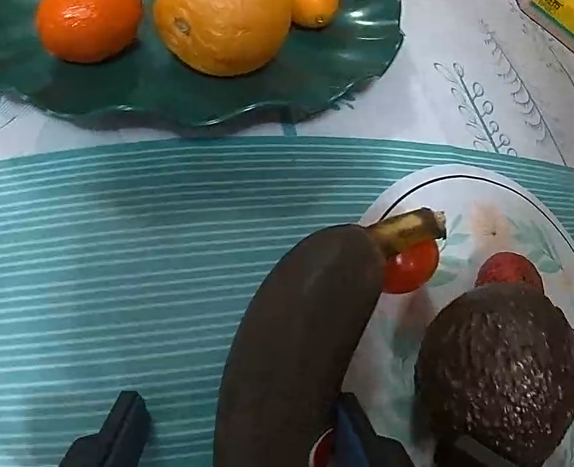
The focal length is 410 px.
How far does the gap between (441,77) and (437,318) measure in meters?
0.168

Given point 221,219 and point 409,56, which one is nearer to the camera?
point 221,219

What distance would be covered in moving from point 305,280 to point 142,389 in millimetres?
62

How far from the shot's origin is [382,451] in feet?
0.271

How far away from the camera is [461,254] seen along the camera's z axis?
17.3 centimetres

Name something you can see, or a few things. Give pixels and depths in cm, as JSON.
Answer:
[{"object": "green wavy plate", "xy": [174, 99], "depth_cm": 14.8}, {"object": "large yellow-orange citrus", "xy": [223, 15], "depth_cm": 13.5}, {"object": "blackened banana", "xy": [291, 434], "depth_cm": 9.2}]

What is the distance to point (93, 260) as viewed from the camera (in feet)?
0.417

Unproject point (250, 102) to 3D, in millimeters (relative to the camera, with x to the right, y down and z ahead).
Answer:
(-12, -50, 149)

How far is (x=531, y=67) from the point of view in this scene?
0.283m

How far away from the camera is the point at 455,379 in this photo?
10.3 centimetres

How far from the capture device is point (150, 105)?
14.0cm

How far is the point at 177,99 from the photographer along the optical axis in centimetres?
14.9

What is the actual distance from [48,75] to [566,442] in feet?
0.972

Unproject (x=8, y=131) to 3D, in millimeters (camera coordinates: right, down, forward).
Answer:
(-112, -47, 137)

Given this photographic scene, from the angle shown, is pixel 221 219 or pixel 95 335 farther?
pixel 221 219

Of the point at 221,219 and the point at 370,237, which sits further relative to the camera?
the point at 221,219

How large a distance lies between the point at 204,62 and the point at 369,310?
0.111 metres

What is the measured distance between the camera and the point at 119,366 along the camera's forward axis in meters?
0.116
